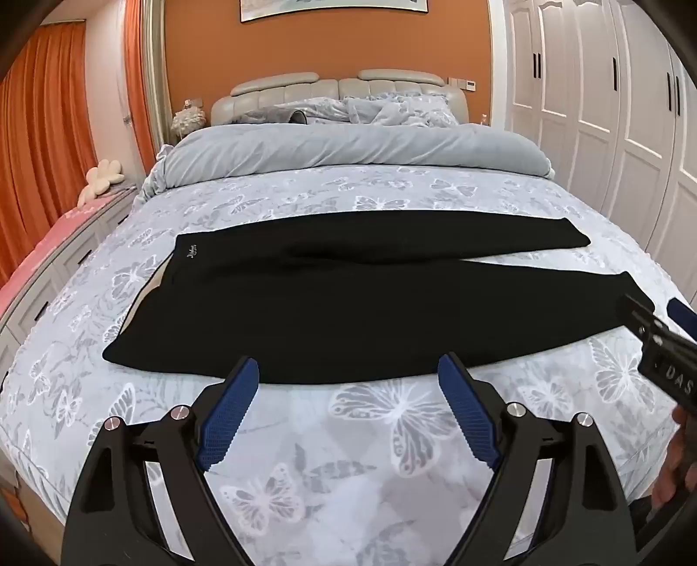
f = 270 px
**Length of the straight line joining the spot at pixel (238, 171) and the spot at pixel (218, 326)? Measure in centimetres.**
Approx. 81.8 cm.

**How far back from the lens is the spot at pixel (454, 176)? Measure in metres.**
Approx. 0.780 m.

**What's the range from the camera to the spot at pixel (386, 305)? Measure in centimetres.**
Approx. 32.0 cm.

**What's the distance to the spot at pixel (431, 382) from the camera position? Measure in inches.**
Approx. 9.7 in.

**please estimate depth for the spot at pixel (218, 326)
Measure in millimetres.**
Approx. 303 mm.

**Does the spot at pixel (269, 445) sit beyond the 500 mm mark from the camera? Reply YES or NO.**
NO.

